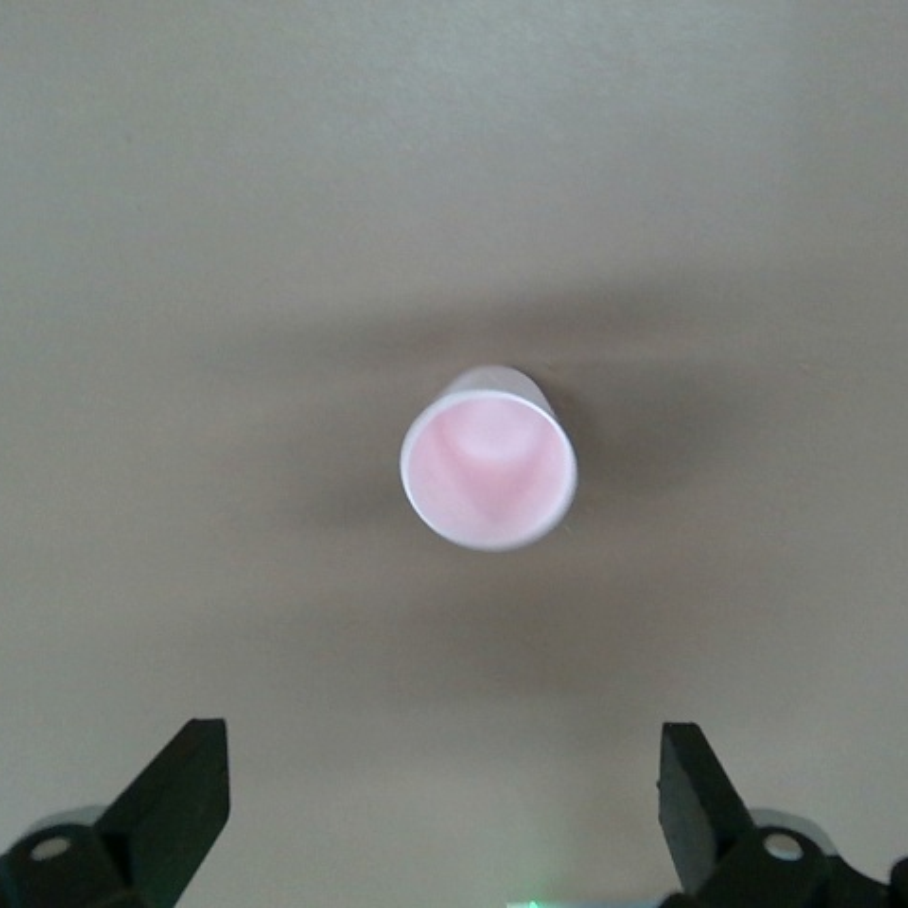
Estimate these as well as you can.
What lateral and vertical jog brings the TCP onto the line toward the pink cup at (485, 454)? Right by 0.5 cm, up by 4.5 cm.
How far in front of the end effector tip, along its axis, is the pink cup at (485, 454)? ~24.3 cm.
